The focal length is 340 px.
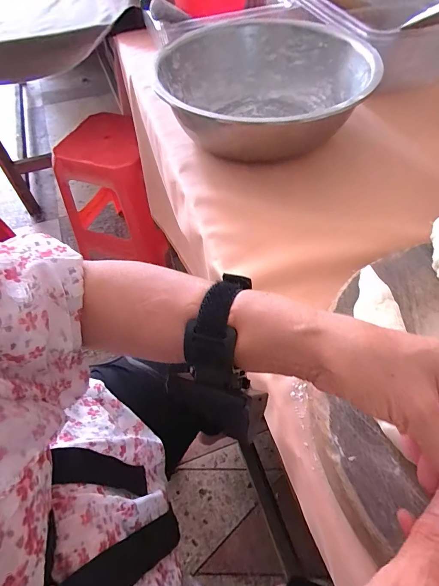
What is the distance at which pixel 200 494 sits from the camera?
89.1 cm

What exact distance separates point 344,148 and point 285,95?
0.720 feet

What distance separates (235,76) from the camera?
0.654 metres

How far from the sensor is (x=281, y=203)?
482 mm

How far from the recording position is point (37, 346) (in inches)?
8.28

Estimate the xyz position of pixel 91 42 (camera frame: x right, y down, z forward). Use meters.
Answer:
(-0.333, -0.649, 0.882)

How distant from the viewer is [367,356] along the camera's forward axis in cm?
18.5

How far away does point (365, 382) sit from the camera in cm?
18.4

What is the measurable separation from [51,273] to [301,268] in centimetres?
29.2

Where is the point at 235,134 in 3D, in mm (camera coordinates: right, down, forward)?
(23, -235, 505)

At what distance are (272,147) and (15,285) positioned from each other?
1.438 ft

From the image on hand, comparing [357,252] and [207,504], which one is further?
[207,504]

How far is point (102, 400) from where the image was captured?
0.436 m

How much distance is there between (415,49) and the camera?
581mm

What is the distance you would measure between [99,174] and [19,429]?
928 mm

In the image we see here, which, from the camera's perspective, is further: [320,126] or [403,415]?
[320,126]

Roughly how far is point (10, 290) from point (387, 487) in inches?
11.44

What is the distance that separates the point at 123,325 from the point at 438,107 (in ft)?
2.259

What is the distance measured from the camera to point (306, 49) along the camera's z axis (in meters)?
0.618

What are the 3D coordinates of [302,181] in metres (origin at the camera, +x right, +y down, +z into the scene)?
(0.125, -0.168, 0.512)

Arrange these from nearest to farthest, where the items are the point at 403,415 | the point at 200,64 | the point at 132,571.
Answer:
1. the point at 403,415
2. the point at 132,571
3. the point at 200,64

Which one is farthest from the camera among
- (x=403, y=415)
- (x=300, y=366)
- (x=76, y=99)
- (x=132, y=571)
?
(x=76, y=99)

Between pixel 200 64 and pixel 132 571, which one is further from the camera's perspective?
pixel 200 64
